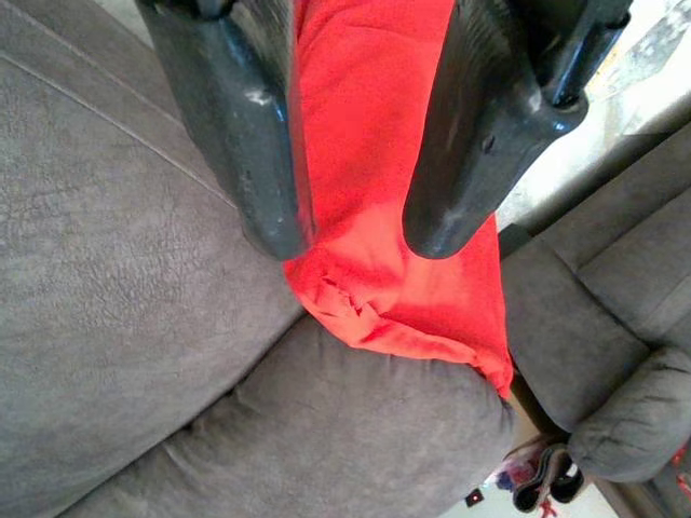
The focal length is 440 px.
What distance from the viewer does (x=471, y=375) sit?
0.387m

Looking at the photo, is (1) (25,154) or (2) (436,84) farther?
(1) (25,154)

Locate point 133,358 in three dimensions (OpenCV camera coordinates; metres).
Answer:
(-0.150, 0.074, 0.309)

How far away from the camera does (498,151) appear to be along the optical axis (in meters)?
0.063

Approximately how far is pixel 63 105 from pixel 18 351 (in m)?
0.148

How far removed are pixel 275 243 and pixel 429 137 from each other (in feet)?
0.120

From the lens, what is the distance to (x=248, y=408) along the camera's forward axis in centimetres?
38.7

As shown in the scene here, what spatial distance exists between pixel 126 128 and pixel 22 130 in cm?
5.0

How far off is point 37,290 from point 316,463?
25.2cm

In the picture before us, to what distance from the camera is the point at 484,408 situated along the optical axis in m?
0.386

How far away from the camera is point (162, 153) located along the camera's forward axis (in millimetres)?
265

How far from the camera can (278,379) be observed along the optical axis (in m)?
0.382

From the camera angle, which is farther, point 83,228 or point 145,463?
point 145,463

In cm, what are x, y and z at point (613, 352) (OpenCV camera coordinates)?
(56.6, 20.6, 91.8)

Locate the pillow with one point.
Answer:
(378,162)

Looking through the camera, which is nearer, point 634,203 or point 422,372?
point 422,372

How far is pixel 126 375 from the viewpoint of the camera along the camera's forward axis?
316 mm

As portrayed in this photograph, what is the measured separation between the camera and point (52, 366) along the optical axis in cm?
28.0
